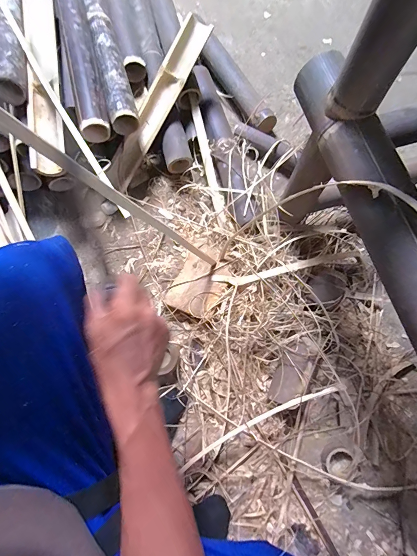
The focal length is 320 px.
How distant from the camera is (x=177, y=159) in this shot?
0.769 metres

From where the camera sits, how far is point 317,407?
672mm

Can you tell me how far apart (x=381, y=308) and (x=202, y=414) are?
45.6 cm

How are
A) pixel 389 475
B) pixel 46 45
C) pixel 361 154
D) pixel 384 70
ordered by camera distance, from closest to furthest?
1. pixel 384 70
2. pixel 361 154
3. pixel 389 475
4. pixel 46 45

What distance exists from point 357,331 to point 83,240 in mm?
676

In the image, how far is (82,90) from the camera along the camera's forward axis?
2.113ft

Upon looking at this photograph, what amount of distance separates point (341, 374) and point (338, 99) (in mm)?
524

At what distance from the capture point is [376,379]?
2.196 feet

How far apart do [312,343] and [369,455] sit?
25.1cm

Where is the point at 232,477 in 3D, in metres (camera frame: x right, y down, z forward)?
(0.047, 0.402, 0.628)

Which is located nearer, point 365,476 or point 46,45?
point 365,476

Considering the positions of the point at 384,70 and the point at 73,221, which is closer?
the point at 384,70

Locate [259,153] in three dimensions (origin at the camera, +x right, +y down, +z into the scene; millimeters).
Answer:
(129, -315, 819)

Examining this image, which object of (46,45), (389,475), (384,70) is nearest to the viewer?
(384,70)

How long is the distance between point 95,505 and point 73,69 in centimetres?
77.7

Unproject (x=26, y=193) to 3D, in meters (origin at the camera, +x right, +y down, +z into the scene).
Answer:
(-0.443, -0.205, 0.774)

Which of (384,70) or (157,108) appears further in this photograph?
(157,108)

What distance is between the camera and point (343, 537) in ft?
1.981

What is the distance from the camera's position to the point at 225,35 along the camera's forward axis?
37.67 inches

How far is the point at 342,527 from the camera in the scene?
60.9 centimetres

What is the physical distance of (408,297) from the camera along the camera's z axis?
391 millimetres

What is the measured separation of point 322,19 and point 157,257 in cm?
89.0

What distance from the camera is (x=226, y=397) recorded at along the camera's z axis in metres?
0.673
